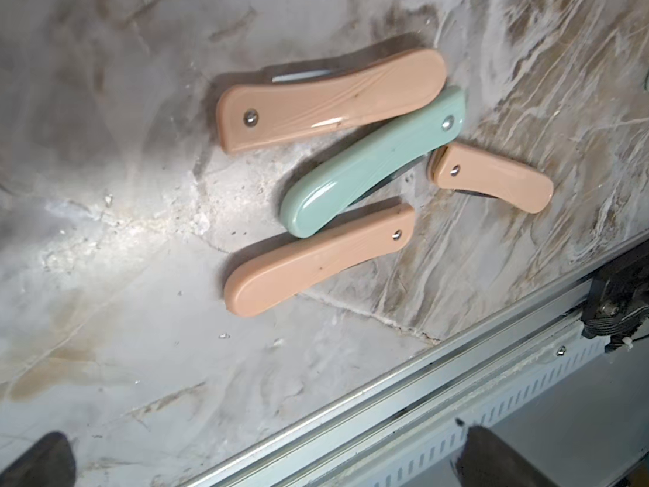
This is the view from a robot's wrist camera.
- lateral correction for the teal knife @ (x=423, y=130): right
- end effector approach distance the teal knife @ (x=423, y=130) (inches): 4
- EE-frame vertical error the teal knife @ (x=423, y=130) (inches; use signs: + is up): +2
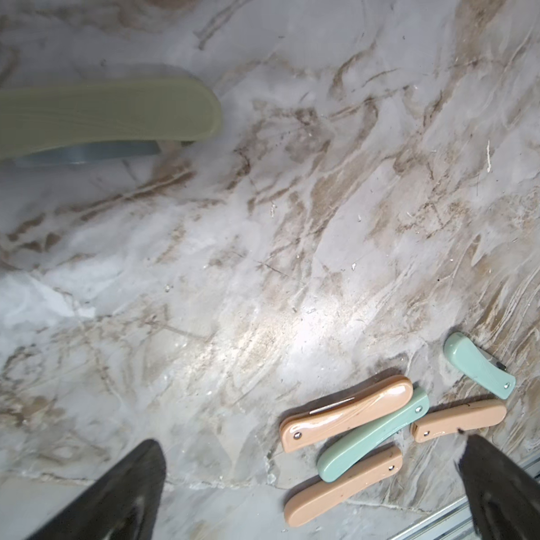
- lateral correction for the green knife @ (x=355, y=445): right
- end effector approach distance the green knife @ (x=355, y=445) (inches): 3
